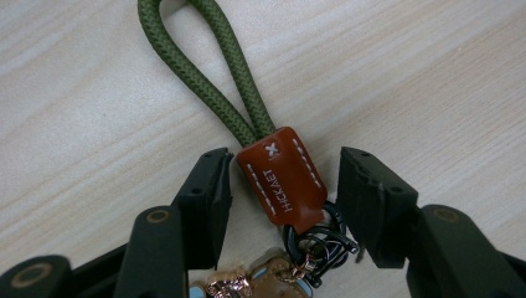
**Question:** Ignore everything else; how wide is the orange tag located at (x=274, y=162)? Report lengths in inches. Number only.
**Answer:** 0.9

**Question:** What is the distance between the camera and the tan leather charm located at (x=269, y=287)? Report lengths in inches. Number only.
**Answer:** 4.2

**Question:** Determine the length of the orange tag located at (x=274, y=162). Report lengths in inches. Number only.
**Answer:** 1.5

